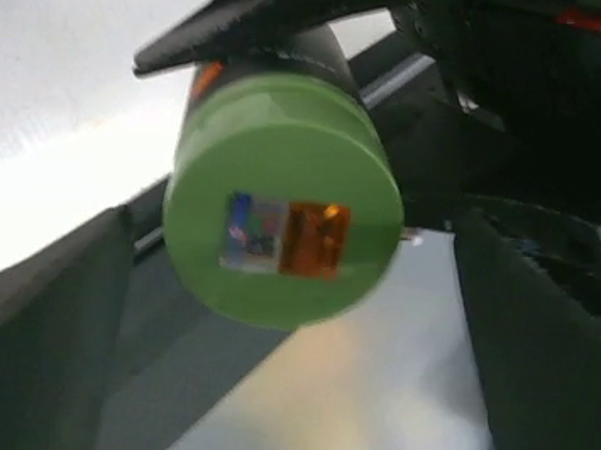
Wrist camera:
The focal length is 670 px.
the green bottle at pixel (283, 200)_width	1.8 inches
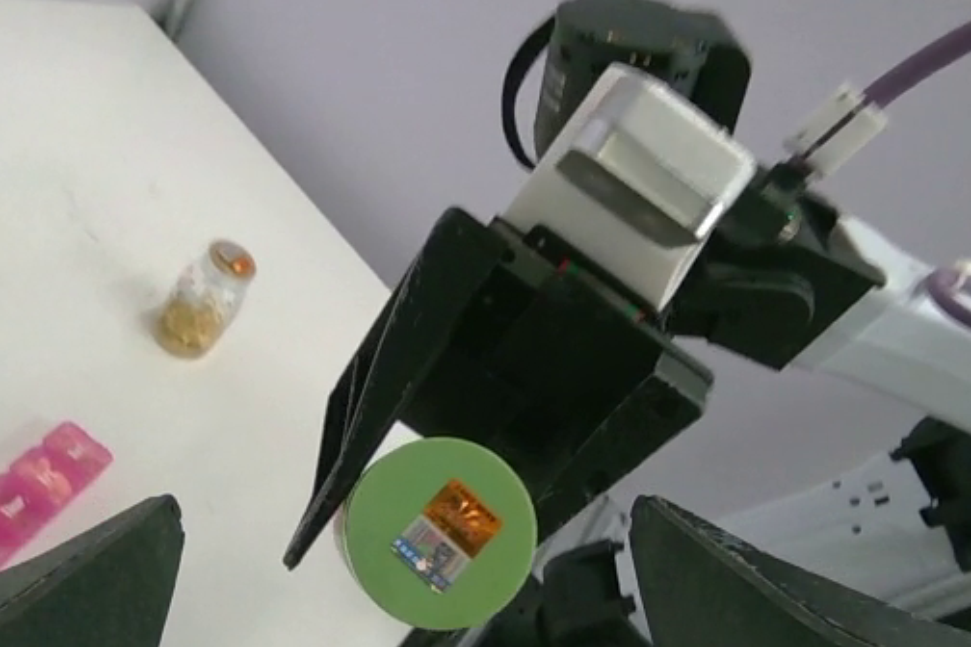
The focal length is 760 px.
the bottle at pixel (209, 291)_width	1.9 inches
